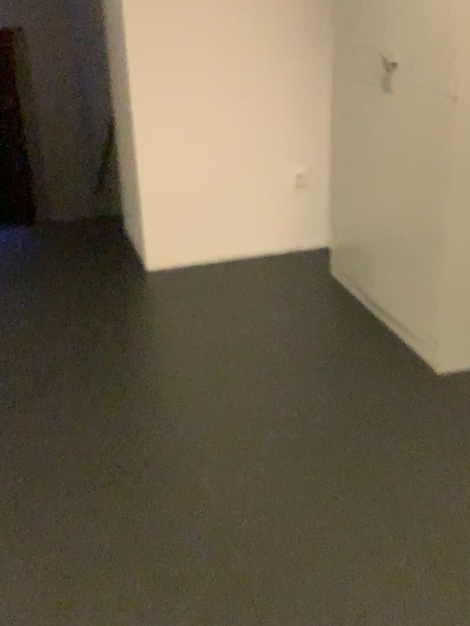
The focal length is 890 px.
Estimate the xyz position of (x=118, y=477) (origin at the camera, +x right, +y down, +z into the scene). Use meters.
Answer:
(-0.32, 0.46, 2.47)

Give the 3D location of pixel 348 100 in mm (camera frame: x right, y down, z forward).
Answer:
(434, -810, 3390)

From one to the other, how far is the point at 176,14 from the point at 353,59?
77 cm

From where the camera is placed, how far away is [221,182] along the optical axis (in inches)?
154

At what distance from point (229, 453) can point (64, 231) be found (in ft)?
7.54

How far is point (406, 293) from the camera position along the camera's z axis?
3090 millimetres

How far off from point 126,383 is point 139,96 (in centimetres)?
131

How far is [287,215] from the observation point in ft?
13.3

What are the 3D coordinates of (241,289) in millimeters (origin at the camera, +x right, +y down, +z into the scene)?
(29, -97, 3690)

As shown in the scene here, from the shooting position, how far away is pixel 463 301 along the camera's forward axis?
2.88 m

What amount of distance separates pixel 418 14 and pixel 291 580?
1.76m

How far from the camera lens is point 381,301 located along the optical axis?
3.31 m

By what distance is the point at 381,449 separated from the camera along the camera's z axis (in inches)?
100

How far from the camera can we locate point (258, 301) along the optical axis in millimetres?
3566

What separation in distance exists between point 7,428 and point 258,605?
1.10m

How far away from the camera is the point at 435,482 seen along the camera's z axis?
2388 mm

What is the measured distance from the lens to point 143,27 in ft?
11.6
